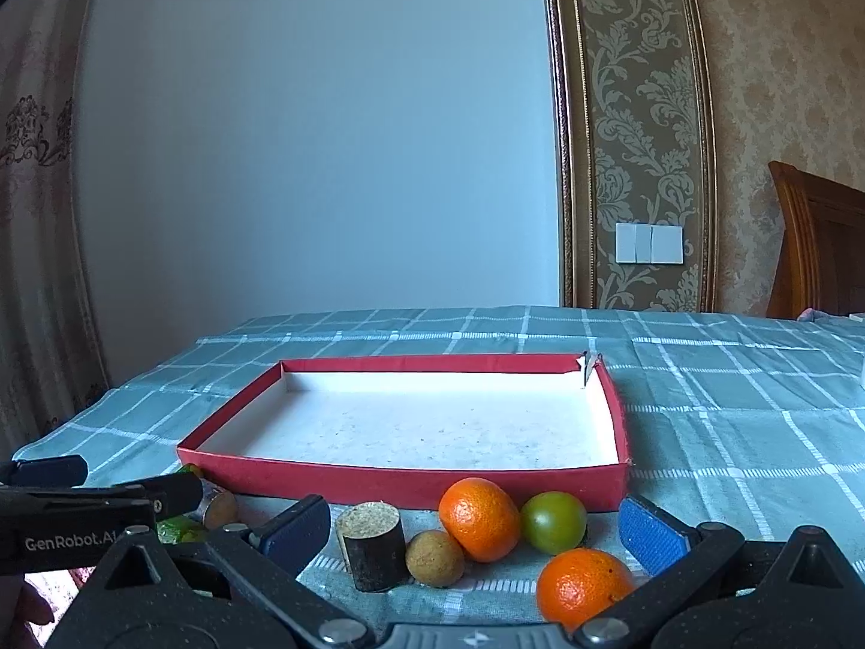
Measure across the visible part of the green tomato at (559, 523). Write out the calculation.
Real size ≈ 3.4 cm
Edge pixels: (522, 526), (587, 521)
Size in pixels = sqrt((587 - 522)^2 + (526 - 521)^2) = 65 px
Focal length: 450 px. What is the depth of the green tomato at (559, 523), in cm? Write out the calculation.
Distance from the camera = focal length * real size / size in pixels = 450 * 3.4 / 65 = 23.5 cm
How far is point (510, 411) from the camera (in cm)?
38.4
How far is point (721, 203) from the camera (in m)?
0.941
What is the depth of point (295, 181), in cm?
86.0
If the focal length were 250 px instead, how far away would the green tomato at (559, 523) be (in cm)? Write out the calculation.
Distance from the camera = focal length * real size / size in pixels = 250 * 3.4 / 65 = 13.1 cm
